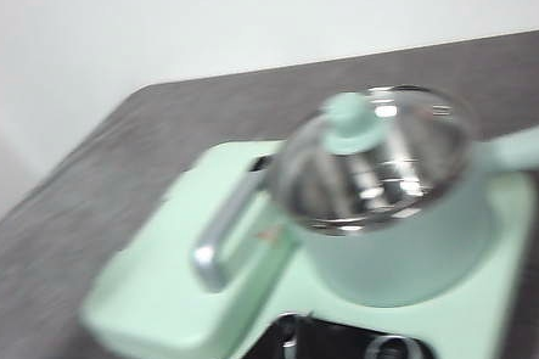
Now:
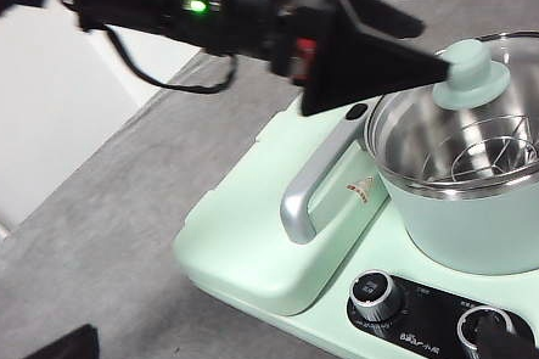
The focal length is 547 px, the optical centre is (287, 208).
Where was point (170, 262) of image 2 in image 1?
[82, 328]
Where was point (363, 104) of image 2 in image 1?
[264, 157]
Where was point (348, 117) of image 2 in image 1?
[252, 169]
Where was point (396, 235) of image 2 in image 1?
[306, 277]
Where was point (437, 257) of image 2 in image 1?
[345, 294]
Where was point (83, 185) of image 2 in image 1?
out of view
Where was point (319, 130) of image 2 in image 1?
[225, 184]
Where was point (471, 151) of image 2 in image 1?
[370, 194]
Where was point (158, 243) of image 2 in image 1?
[68, 312]
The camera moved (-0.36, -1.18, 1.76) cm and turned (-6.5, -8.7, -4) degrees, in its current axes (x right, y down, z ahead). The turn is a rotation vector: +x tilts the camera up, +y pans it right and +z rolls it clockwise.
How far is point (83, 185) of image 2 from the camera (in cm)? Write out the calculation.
In image 1: out of view, so can't triangulate
Depth by eye ≈ 89.6 cm
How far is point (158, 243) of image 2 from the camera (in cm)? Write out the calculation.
In image 1: (68, 312)
Lens distortion: small
With the camera's turn undone = (68, 312) rotated by (6.5, 8.7, 4) degrees = (158, 234)
Disparity in y = 234 − 243 = -9 px, too small to triangulate
Depth by eye ≈ 69.0 cm
